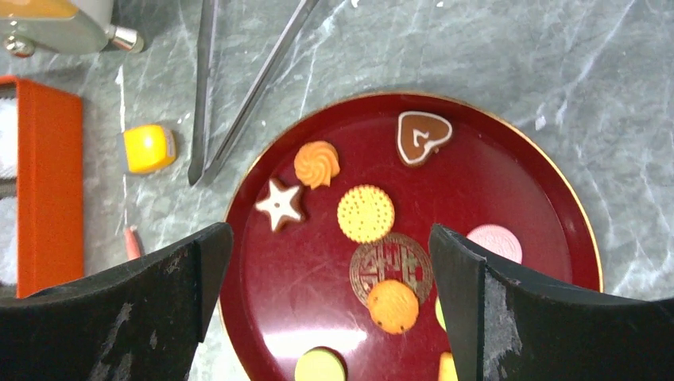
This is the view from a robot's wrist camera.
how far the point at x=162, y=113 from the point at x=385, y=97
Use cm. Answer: about 23.4 cm
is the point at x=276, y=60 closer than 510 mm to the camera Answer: yes
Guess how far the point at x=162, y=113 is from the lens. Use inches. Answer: about 14.0 in
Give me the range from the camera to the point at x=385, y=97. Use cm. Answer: about 28.2 cm
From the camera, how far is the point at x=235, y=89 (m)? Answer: about 0.339 m
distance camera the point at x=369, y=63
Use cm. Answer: about 31.2 cm
